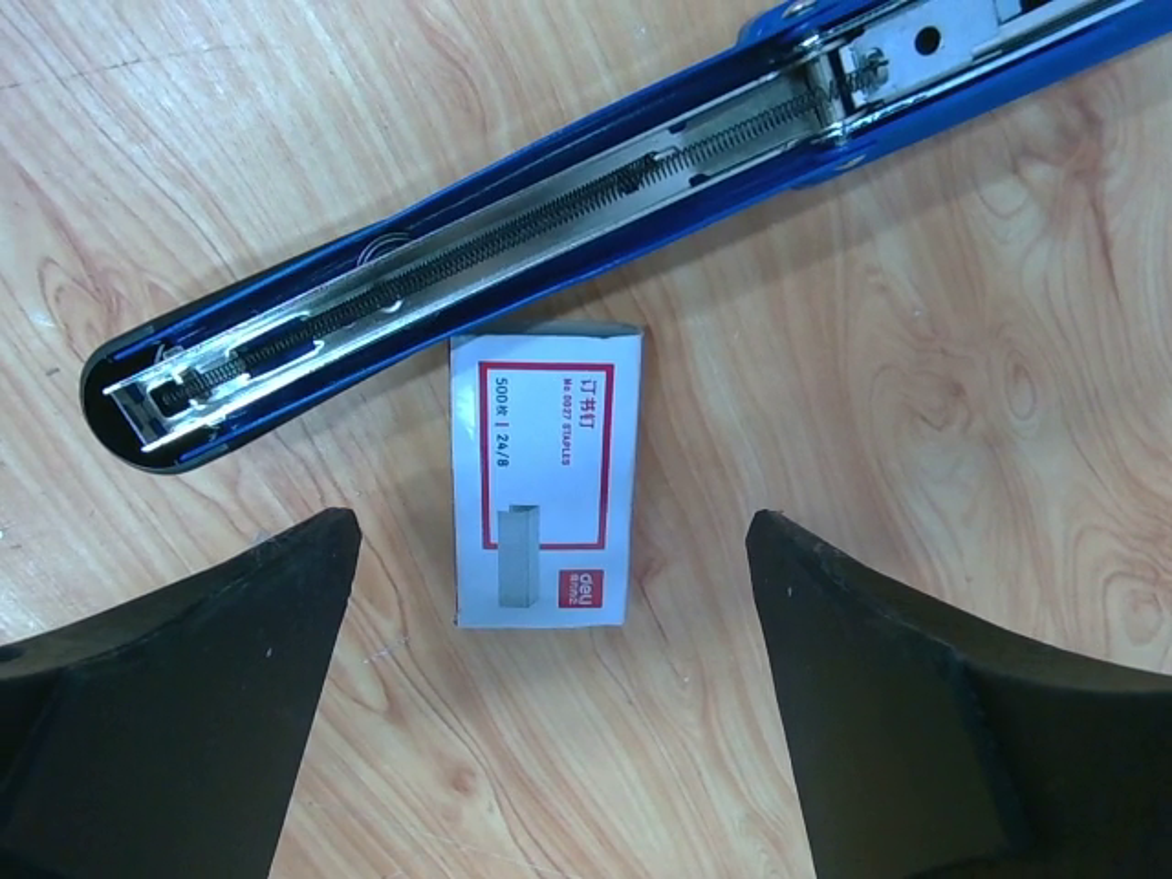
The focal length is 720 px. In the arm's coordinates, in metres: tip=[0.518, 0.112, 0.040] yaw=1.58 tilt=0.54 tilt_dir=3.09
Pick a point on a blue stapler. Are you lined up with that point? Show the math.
Blue stapler: pixel (828, 86)
Spot straight below the gripper: (550, 518)
Offset right in the picture ≈ 0.046 m
Offset up in the picture ≈ 0.084 m
Picture right, in the arm's axes = (cos(yaw), sin(yaw)) = (cos(1.58), sin(1.58)) = (-0.009, 1.000)
Picture up, in the arm's axes = (-sin(yaw), cos(yaw)) = (-1.000, -0.009)
Move = offset right · picture right + offset up · picture up = 0.046 · (-0.009, 1.000) + 0.084 · (-1.000, -0.009) = (-0.084, 0.045) m
New position = tip + move = (0.518, 0.112) + (-0.084, 0.045) = (0.434, 0.157) m
Length of the move = √((-0.084)² + 0.045²) = 0.095 m
Lined up (within 0.02 m)? 0.095 ≥ 0.02, so no
